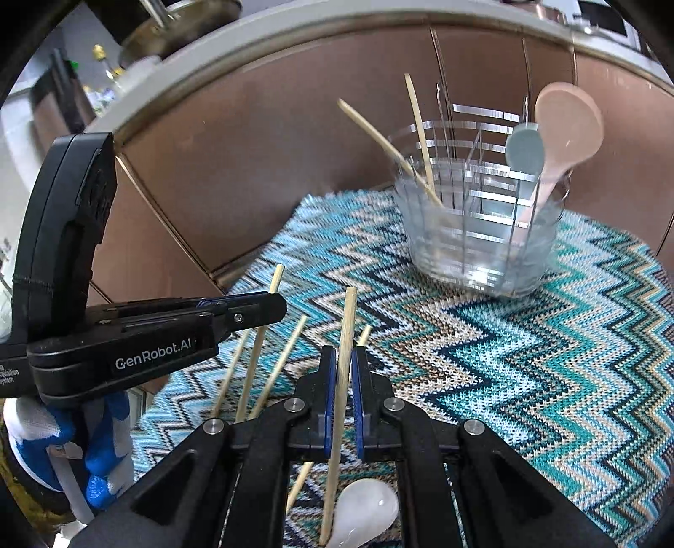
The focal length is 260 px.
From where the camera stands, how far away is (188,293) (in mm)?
477

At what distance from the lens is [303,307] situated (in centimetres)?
28.2

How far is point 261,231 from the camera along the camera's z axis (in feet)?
1.49

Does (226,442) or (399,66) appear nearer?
(226,442)

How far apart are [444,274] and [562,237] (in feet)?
0.56

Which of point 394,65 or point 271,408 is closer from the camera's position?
point 271,408

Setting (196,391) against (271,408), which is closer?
(271,408)

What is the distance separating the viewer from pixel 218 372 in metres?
0.26

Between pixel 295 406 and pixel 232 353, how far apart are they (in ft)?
0.73

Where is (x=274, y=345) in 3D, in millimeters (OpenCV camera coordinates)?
(-72, 61, 261)

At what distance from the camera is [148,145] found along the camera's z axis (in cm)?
27.1

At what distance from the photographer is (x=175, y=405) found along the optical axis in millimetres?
244

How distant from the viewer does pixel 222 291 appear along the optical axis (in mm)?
504

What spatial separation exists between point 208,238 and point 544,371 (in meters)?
0.51

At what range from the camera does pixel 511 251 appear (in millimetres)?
167

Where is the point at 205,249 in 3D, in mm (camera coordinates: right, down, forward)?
(-258, -70, 435)

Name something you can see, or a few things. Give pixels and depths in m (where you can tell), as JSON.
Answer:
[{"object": "pink spoon", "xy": [569, 127]}, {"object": "clear plastic organizer", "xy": [476, 236]}, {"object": "grey-blue spoon", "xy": [525, 152], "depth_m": 0.135}, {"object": "blue-and-white glove", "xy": [99, 439]}, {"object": "white spoon", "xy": [367, 514]}, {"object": "stick", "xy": [255, 352]}]

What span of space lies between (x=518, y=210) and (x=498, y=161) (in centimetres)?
50.6
